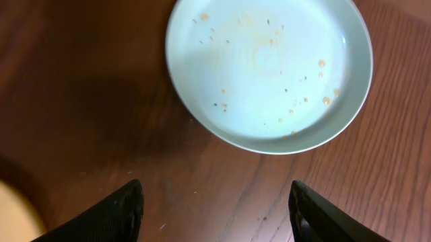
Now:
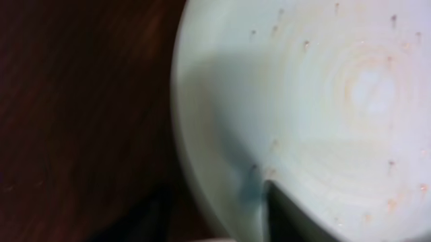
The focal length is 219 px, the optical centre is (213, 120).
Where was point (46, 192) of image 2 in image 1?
[103, 168]
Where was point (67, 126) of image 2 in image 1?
[108, 133]
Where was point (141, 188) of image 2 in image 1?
[150, 158]
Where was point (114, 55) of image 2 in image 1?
[126, 95]
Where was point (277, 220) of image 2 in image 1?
on the gripper
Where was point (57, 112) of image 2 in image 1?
[103, 127]
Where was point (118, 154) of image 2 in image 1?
[136, 142]
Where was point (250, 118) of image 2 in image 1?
[197, 111]
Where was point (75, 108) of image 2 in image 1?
[111, 123]
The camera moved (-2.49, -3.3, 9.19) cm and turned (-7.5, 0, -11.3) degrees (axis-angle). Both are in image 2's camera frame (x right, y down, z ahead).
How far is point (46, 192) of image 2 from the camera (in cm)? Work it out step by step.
Same point in image 1: (103, 168)
Lens distortion: small
Corrected for the turn = (103, 168) rotated by (7.5, 0, 11.3) degrees = (100, 117)
Shift in y = 117 − 192 = -75 px
Pixels from centre = 117 − 120 = -3 px
Depth = (focal length × move down − pixels from centre × move ahead) ÷ shift = (219 × (-3.3) − (-3) × 9.19) ÷ (-75) = (-722.7 − (-27.57)) ÷ (-75) = -695.13 ÷ (-75) = 9.3 cm
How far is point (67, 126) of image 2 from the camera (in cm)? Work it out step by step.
Same point in image 1: (108, 133)
Lens distortion: small
Corrected for the turn = (108, 133) rotated by (7.5, 0, 11.3) degrees = (110, 83)
Shift in x = 110 − 67 = 43 px
Pixels from centre = 110 − 213 = -103 px
Depth = (focal length × move right − pixels from centre × move ahead) ÷ shift = (219 × (-2.49) − (-103) × 9.19) ÷ 43 = (-545.31 − (-946.57)) ÷ 43 = 401.26 ÷ 43 = 9.3 cm
